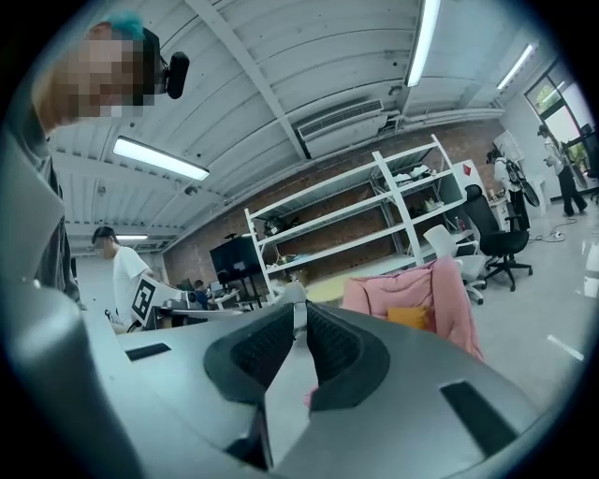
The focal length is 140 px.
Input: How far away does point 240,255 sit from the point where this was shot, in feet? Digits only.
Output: 7.8
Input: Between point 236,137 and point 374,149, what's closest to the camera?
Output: point 236,137
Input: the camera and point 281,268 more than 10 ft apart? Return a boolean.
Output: false
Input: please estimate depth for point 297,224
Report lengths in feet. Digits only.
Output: 6.4
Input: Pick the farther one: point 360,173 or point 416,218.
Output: point 360,173
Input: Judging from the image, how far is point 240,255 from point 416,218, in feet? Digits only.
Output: 8.8
